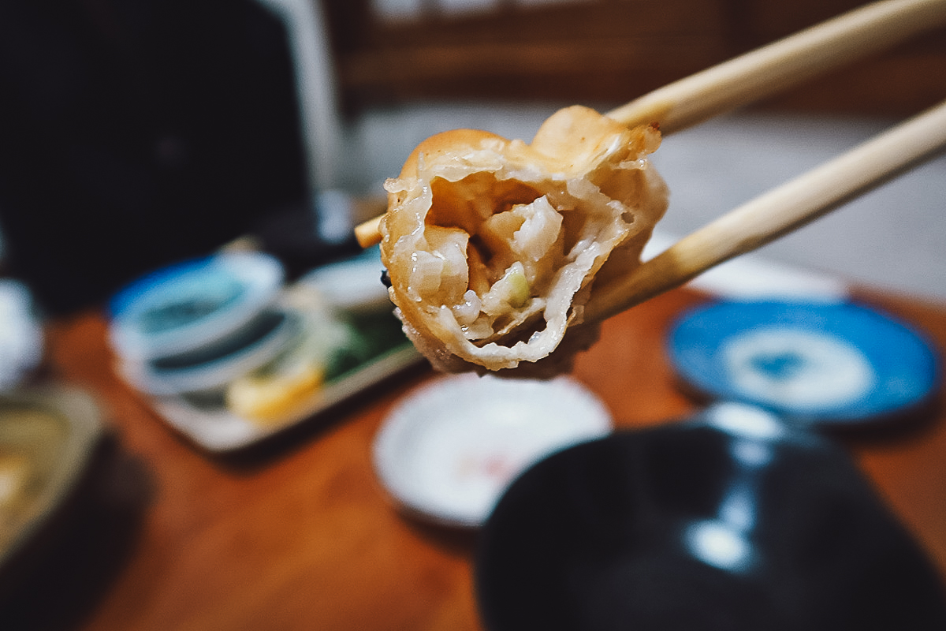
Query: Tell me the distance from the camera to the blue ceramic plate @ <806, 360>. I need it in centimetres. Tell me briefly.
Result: Approximately 32 centimeters.
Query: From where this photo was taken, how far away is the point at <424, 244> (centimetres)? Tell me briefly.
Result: About 14 centimeters from the camera.
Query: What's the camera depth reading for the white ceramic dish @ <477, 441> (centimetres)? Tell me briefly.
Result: It's roughly 29 centimeters from the lens.
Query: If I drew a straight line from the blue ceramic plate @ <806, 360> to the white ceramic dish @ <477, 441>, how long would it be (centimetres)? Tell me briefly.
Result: That's roughly 17 centimeters.
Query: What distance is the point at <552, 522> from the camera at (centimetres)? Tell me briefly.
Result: 22 centimeters from the camera.
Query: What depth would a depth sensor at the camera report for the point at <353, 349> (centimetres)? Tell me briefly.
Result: 36 centimeters.
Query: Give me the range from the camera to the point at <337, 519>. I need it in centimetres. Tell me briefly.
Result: About 26 centimeters from the camera.
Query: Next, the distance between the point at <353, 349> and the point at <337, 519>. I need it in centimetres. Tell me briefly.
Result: 11 centimeters or so.
